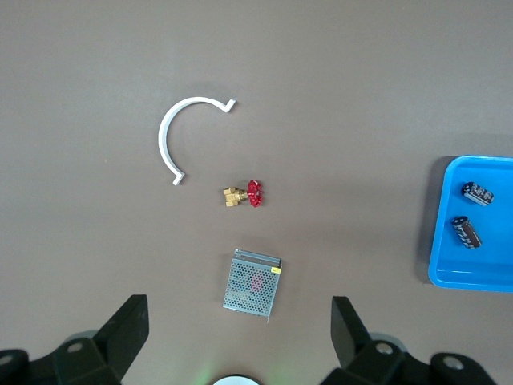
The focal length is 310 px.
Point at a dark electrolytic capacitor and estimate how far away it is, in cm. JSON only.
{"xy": [462, 224], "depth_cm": 59.0}
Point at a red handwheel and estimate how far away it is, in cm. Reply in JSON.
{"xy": [255, 192], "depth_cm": 58.5}
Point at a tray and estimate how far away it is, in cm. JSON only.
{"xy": [483, 268], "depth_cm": 63.2}
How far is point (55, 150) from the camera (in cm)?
62.5
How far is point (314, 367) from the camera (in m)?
0.695
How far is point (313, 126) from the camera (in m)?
0.596
